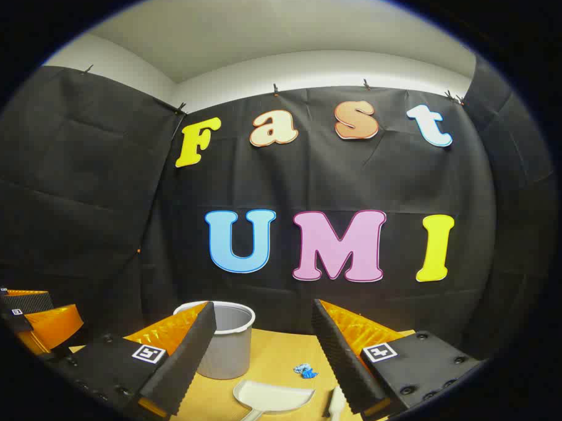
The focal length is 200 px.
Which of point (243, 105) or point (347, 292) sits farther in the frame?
point (243, 105)

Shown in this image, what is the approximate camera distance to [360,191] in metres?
0.777

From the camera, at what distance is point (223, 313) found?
541 mm

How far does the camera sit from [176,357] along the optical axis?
59 mm

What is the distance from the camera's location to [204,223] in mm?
957

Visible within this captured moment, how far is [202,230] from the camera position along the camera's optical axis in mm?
958

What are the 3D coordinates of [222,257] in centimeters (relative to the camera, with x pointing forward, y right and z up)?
(90.4, -28.3, -25.7)

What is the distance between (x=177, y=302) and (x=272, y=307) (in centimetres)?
60.0

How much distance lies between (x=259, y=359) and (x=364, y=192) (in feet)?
2.835

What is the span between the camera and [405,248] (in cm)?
69.3

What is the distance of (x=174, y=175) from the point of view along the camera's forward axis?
1031mm

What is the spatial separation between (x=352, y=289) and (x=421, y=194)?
0.550 m

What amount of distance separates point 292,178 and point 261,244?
0.358 metres

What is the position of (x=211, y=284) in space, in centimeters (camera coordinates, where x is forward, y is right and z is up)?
(91.0, -35.6, -43.7)

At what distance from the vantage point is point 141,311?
2.423ft

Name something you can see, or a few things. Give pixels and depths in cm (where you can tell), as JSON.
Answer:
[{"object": "grey bin", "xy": [231, 345]}, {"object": "yellow desktop", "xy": [274, 354], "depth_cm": 58.8}, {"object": "small broom", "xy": [334, 408]}, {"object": "white dustpan", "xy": [274, 397]}]
